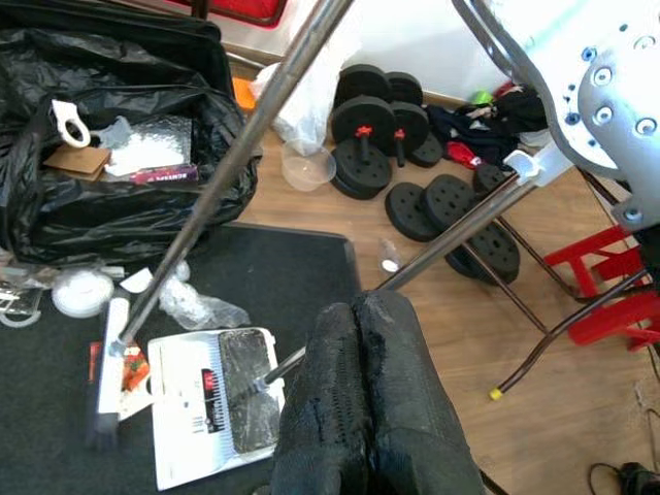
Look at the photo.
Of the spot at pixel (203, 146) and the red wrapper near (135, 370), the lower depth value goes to the red wrapper near (135, 370).
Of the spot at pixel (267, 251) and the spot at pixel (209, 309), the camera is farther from the spot at pixel (267, 251).
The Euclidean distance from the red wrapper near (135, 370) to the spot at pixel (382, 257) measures 655 mm.
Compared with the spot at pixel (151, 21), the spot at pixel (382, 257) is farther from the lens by 368 mm.
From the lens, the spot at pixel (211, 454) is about 698 mm away.
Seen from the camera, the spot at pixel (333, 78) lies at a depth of 1095 mm.
